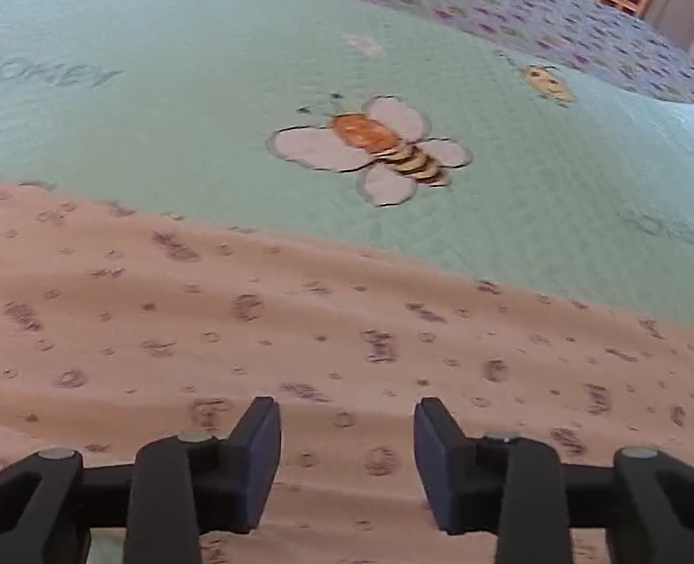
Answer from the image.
camera range to the long peach garment seen at 154,313 (centimetres):
28.3
camera depth of the mint-green bee-print quilt seen at 154,83 (centimetres):
45.9
point 207,304 vs point 369,487 nearer camera:
point 369,487
